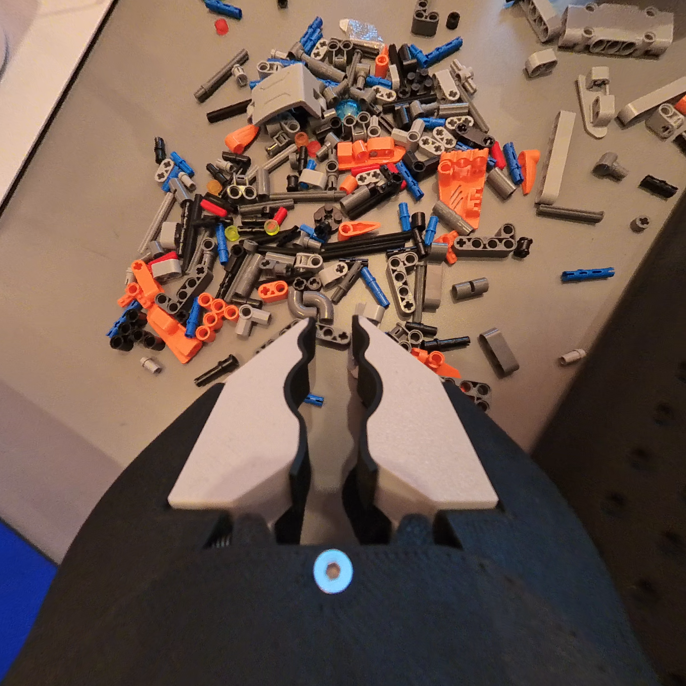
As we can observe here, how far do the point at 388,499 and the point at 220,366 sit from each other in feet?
0.384

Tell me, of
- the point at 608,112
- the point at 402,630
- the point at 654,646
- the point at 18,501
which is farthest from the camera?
the point at 608,112

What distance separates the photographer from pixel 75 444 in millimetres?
159

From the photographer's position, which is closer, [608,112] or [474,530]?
[474,530]

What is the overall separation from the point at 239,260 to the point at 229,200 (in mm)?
37

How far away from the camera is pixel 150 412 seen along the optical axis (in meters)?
0.162

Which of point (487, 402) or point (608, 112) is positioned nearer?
point (487, 402)

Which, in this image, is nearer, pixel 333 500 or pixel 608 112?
pixel 333 500

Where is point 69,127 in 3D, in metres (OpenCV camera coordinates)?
(-0.171, -0.135, 0.197)

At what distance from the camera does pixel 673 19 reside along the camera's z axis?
0.185 metres

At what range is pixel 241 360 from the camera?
6.51 inches

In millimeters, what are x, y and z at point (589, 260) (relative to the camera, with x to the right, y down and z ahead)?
(129, -43, 169)

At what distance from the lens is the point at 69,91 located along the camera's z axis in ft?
0.665

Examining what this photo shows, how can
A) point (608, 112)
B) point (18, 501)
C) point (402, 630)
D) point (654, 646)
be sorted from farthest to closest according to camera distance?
point (608, 112) > point (18, 501) > point (654, 646) > point (402, 630)

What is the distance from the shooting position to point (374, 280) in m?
0.166

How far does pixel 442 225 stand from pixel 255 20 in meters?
0.183

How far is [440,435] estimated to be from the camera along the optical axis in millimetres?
77

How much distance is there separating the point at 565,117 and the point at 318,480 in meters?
0.232

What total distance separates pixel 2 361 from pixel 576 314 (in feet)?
1.013

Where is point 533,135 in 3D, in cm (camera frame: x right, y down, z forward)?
(10.7, -11.7, 18.4)

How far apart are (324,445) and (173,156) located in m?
0.185

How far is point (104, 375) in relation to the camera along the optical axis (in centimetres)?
16.6

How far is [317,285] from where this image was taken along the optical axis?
17.0 cm
